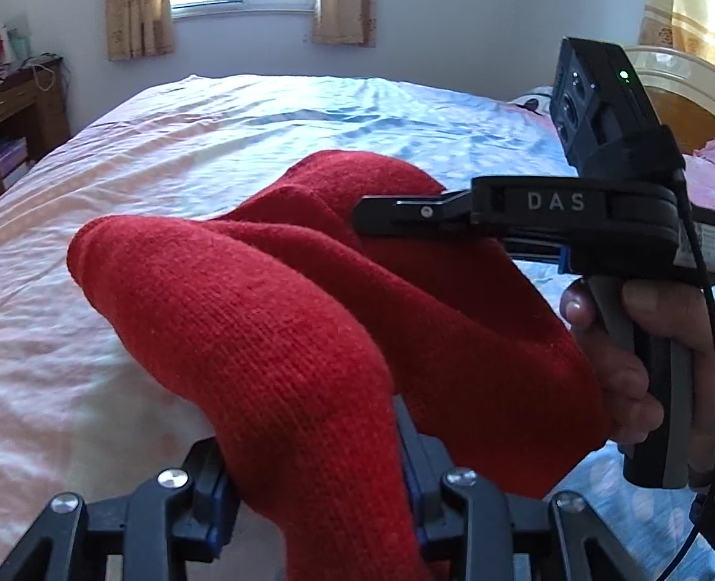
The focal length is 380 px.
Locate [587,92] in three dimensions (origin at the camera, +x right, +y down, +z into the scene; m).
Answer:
(0.099, -0.084, 0.121)

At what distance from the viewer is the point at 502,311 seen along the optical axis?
156 mm

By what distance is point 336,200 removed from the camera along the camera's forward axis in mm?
173

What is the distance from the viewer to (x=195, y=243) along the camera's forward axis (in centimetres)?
10.5

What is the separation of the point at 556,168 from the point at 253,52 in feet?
5.877

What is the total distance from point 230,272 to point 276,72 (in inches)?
85.65

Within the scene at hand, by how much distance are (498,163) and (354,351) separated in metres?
0.651

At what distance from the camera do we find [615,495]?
0.184 m

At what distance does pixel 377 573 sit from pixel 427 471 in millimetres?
26

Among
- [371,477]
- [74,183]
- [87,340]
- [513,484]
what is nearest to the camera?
[371,477]

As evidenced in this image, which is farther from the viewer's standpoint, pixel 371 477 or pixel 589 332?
pixel 589 332

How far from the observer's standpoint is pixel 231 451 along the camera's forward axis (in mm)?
77

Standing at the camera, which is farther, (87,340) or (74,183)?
(74,183)

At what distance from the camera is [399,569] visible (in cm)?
6.2

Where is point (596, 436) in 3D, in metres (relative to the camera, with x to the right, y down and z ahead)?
(0.107, 0.061, 0.133)

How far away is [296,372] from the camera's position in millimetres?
81

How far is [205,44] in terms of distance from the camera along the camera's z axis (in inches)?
64.79

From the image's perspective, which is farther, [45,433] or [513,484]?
[45,433]

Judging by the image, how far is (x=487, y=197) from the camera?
12.7cm

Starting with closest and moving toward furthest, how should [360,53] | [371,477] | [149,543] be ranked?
[149,543], [371,477], [360,53]

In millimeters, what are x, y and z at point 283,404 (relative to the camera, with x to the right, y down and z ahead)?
(-16, 24, 77)

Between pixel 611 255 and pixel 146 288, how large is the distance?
0.553ft

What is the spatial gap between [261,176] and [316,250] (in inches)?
14.47
